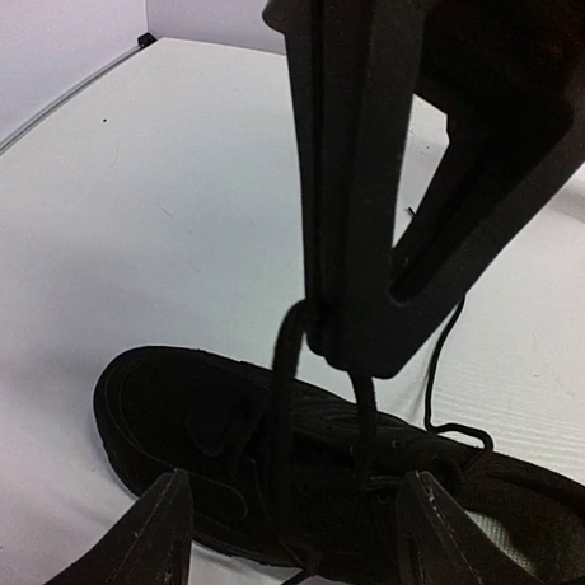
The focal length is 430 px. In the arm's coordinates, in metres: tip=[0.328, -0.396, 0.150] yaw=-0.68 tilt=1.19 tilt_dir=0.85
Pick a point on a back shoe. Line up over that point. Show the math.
Back shoe: at (174, 407)
Spot straight below the gripper: (285, 532)
Offset right in the picture ≈ -0.049 m
Offset up in the picture ≈ 0.051 m
Picture right, in the arm's axes = (cos(yaw), sin(yaw)) = (cos(-0.68), sin(-0.68)) = (0.778, -0.629)
Picture up, in the arm's axes = (-sin(yaw), cos(yaw)) = (0.629, 0.778)
Move = offset right · picture right + offset up · picture up = -0.049 · (0.778, -0.629) + 0.051 · (0.629, 0.778) = (-0.006, 0.070) m
Goal = tip + move = (0.328, -0.396) + (-0.006, 0.070) = (0.322, -0.326) m
Distance to move = √((-0.006)² + 0.070²) = 0.070 m
Lined up before the move (within 0.02 m)? 0.070 ≥ 0.02, so no
